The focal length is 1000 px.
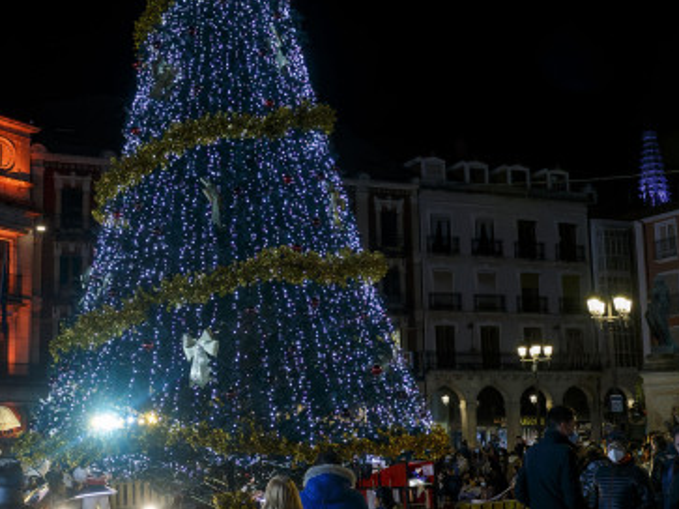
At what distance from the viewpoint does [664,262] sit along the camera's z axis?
46623 millimetres

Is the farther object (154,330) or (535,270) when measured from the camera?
(535,270)

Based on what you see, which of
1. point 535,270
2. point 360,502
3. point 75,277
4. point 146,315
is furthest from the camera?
point 535,270

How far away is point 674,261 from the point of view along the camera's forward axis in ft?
151

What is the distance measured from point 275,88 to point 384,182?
3249 cm

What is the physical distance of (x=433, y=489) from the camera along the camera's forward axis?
641 inches

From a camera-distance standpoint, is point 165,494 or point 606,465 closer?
point 606,465

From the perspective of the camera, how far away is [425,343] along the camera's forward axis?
47511mm

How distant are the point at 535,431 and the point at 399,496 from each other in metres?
31.6

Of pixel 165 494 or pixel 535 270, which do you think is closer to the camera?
pixel 165 494

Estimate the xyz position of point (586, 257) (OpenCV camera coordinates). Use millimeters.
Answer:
(12870, 157, 52174)

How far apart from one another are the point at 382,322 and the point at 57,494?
215 inches

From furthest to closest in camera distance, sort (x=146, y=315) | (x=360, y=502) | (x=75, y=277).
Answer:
(x=75, y=277) → (x=146, y=315) → (x=360, y=502)

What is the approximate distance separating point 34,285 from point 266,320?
28.5m

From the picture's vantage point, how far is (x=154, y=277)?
15455 millimetres

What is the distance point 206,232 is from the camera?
1537 centimetres

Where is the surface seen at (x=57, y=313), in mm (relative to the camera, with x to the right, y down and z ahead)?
(-11641, 2437, 41286)

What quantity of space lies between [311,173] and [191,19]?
310 cm

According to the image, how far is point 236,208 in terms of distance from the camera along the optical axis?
15.3 m

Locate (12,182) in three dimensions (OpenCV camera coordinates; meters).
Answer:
(-13.14, -2.88, 40.37)

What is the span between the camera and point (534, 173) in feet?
178

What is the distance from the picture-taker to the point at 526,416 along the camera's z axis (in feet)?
161

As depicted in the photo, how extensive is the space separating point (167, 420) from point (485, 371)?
35873 mm
